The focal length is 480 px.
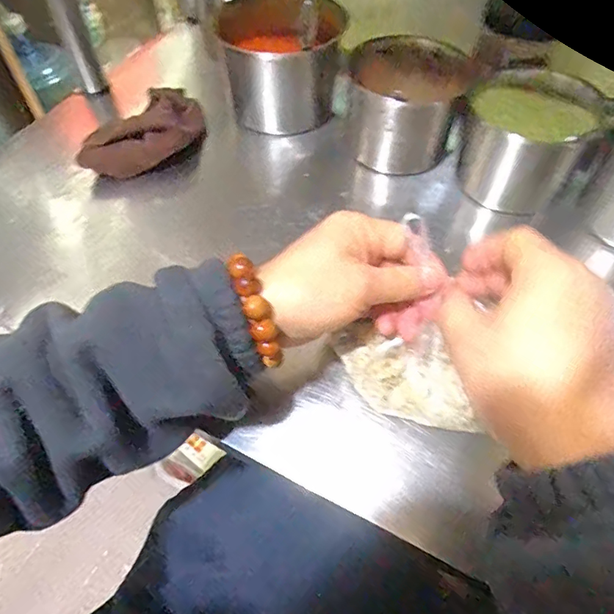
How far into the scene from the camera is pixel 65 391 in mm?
275

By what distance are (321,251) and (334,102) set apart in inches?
14.50

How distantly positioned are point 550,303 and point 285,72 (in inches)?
17.37

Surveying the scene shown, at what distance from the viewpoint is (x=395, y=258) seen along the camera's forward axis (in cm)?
33.2

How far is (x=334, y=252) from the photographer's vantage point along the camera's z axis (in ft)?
1.002

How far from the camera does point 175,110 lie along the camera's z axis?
22.78 inches

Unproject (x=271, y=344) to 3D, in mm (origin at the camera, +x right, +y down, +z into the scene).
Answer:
(-22, 23, 296)

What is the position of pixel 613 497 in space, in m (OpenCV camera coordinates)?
(0.115, 0.071, 0.180)

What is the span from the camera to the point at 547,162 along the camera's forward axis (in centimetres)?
48.8

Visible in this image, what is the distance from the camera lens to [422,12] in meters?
0.739

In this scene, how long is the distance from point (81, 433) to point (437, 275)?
0.243m

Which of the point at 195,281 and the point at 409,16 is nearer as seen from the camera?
the point at 195,281

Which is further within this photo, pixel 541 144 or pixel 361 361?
pixel 541 144

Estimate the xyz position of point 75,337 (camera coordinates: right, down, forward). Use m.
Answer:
(-0.132, 0.017, 0.274)

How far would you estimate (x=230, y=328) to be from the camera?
27.9cm

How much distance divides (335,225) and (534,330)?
0.469 ft

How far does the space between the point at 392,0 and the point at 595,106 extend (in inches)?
15.32

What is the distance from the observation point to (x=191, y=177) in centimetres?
58.4

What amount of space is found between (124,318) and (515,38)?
21.54 inches

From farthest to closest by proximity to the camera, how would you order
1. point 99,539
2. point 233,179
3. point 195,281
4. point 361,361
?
point 99,539 → point 233,179 → point 361,361 → point 195,281

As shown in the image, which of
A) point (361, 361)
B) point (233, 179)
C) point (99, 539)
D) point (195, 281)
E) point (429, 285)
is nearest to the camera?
point (195, 281)

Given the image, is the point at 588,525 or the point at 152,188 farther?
the point at 152,188

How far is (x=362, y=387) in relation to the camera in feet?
1.201
